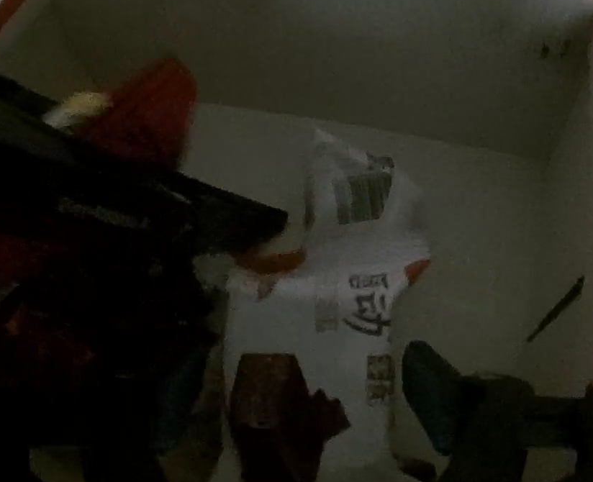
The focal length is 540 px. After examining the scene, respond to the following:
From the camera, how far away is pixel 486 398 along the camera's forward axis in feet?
0.282

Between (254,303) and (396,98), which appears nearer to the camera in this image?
(254,303)

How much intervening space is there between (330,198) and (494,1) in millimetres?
108

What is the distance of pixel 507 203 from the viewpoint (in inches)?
9.88

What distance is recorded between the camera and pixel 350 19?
0.222 m

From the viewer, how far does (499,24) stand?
7.73 inches

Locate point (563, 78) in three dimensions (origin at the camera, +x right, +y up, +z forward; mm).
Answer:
(115, 70, 204)

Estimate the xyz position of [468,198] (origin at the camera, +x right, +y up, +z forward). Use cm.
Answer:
(8.5, 2.1, 25.6)

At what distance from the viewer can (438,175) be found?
0.862 feet

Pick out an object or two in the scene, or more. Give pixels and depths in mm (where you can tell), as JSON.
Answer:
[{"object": "clear wrapper", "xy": [360, 182]}, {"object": "glossy white bag", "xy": [360, 333], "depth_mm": 158}]

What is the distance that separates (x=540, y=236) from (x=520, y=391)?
0.553ft

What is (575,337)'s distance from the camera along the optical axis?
0.149 m

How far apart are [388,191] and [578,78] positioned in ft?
0.322

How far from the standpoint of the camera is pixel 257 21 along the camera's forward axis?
0.238m

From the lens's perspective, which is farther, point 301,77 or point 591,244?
point 301,77

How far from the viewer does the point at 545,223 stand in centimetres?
23.0

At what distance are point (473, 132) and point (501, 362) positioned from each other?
11.4 centimetres

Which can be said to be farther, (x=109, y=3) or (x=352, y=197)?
(x=109, y=3)
